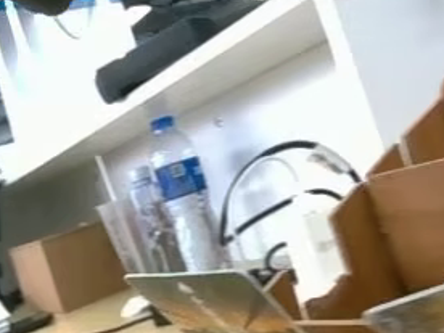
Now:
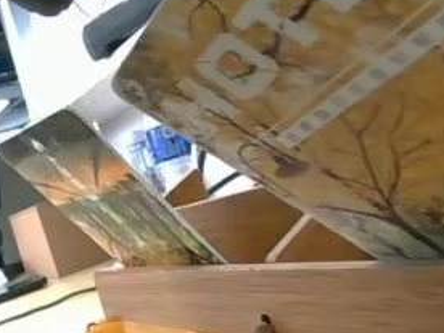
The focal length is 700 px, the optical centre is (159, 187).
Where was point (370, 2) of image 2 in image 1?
out of view
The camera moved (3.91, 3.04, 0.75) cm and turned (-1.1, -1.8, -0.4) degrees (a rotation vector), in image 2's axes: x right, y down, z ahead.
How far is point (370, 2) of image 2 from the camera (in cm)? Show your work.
In image 1: out of view, so can't triangulate
Estimated depth: about 6.4 cm
